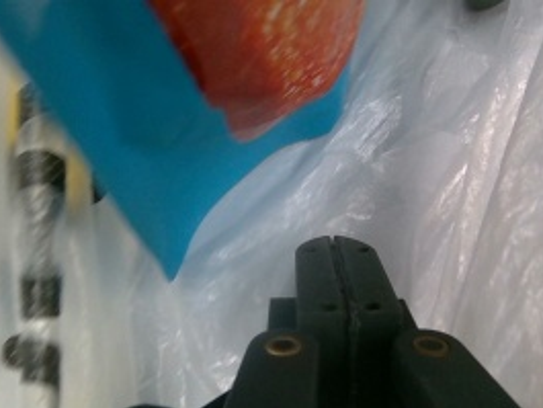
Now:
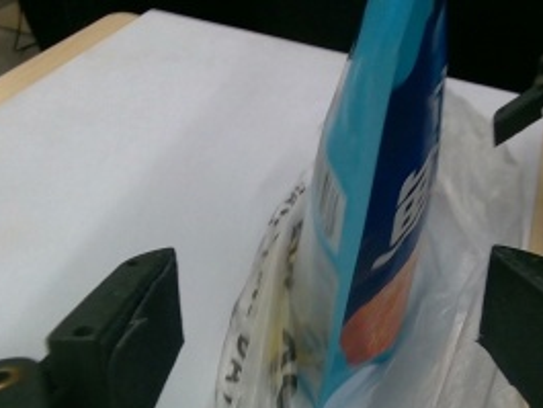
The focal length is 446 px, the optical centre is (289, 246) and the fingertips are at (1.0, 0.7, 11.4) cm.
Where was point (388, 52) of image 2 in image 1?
out of view
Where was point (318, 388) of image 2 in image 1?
[150, 188]
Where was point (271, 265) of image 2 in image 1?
out of view
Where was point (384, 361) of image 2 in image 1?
[322, 134]
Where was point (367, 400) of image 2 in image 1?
[303, 214]
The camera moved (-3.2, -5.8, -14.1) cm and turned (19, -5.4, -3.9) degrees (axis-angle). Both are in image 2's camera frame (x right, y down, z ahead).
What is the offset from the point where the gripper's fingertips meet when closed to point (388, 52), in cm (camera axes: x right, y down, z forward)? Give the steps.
In image 1: out of view, so can't triangulate
Depth ≈ 11.4 cm
Right of the camera = (x - centre x) · depth / focal length = (388 - 289) · 11.4 / 446 = 2.5 cm
Down from the camera = (y - centre y) · depth / focal length = (52 - 246) · 11.4 / 446 = -5.0 cm
From the fingertips = (right, down, depth) - fingertips = (2.5, -5.0, 11.4) - (1.0, 0.7, 11.4) = (1.5, -5.7, 0.0) cm
Would the fingertips close on that exact spot? no
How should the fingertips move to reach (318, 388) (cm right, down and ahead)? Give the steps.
In image 1: (150, 188)
Lens distortion: small
With the camera's turn undone = (150, 188) rotated by (-19, 5.4, 3.9) degrees = (193, 329)
Shift in x = 193 - 318 = -125 px
Pixels from centre = 193 - 289 = -96 px
Depth = (focal length · move right - pixels from centre · move ahead) / shift = (446 · (-3.2) - (-96) · (-14.1)) / (-125) = (-1427.2 - 1353.6) / (-125) = -2780.8 / (-125) = 22.2 cm
Right of the camera = (x - centre x) · depth / focal length = (318 - 289) · 22.2 / 446 = 1.4 cm
Down from the camera = (y - centre y) · depth / focal length = (388 - 246) · 22.2 / 446 = 7.1 cm
From the fingertips = (right, down, depth) - fingertips = (1.4, 7.1, 22.2) - (1.0, 0.7, 11.4) = (0.4, 6.4, 10.8) cm
Would the fingertips close on that exact spot? no
